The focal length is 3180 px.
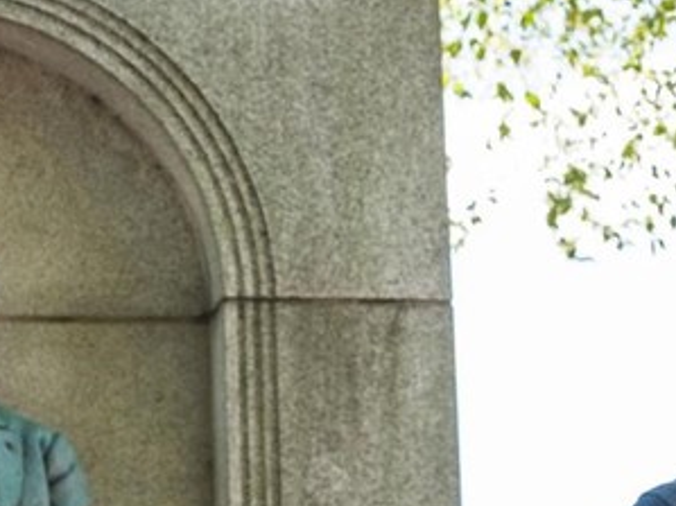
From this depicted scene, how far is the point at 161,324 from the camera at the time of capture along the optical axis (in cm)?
1057

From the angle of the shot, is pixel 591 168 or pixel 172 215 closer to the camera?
pixel 172 215

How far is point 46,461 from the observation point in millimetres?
9811

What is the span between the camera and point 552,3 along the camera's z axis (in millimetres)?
17965

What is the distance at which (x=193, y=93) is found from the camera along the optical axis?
10.3 metres

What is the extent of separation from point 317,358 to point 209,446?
1.77ft

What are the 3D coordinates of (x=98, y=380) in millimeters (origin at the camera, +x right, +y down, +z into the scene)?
(-787, 420, 10452)

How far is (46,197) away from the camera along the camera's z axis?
1058cm

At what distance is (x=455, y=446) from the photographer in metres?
10.2

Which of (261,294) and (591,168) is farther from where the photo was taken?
(591,168)

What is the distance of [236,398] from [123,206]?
92cm

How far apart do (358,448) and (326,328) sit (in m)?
0.40

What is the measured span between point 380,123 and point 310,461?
1.15 m

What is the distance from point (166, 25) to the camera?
10339 millimetres

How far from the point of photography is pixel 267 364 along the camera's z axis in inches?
398

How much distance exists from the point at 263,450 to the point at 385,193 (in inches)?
36.7

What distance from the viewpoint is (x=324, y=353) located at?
10.1 m

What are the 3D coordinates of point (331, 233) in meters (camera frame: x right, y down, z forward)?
(-0.02, -0.06, 10.23)

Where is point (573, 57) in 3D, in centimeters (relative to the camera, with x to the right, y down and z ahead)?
(132, -110, 1797)

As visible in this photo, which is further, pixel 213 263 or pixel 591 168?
pixel 591 168

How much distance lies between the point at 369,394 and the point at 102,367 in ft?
3.12
